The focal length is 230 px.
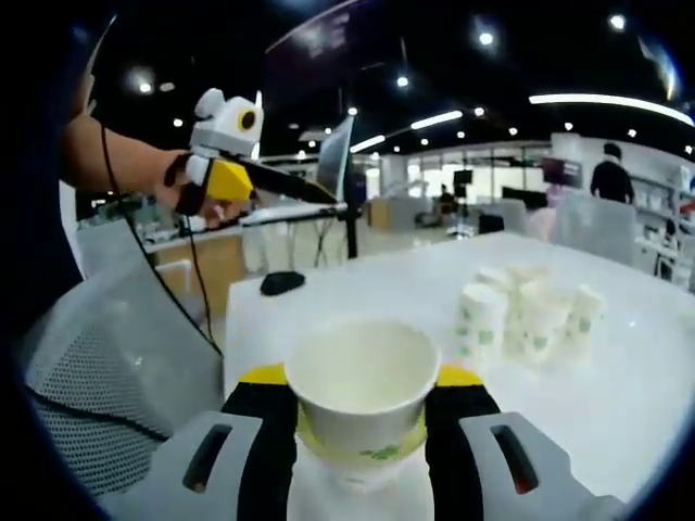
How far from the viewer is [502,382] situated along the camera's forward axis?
0.185 meters

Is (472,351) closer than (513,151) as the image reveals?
Yes

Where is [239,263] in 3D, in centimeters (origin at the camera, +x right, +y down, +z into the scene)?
(-96.2, -0.6, 168.1)

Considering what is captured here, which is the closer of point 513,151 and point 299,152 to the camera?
point 513,151

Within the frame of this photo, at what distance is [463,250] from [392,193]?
5269 mm

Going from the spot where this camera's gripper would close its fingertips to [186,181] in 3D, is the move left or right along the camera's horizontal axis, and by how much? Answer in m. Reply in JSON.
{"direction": "left", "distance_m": 0.196}

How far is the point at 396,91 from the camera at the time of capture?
2.972 metres

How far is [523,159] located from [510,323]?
19.797 ft

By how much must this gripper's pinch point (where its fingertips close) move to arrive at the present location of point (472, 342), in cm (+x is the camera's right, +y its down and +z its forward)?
(10.7, 2.6, 8.2)

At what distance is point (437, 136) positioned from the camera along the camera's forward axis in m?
5.068

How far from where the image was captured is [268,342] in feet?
0.941

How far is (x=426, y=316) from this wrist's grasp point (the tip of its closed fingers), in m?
0.229

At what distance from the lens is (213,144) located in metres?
0.188

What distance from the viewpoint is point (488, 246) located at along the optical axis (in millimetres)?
739

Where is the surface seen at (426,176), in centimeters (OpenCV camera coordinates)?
(175.4, -229.1, 555.3)

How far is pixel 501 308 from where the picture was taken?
195 millimetres

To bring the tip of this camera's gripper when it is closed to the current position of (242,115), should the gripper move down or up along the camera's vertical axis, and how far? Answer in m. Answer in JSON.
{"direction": "up", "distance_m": 0.225}

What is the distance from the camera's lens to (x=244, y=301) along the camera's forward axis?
41.4cm

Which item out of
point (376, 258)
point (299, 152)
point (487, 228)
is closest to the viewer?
point (376, 258)

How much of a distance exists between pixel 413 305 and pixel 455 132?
6.092m

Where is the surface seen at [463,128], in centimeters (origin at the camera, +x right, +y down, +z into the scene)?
(260.1, -338.9, 462.3)

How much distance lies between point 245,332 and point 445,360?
0.918ft

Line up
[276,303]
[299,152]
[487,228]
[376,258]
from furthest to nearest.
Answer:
1. [299,152]
2. [487,228]
3. [376,258]
4. [276,303]

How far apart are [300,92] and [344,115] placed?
0.571 ft

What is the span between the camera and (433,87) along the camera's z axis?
2705 millimetres

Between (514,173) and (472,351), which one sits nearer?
(472,351)

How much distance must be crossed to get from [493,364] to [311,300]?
1.042 ft
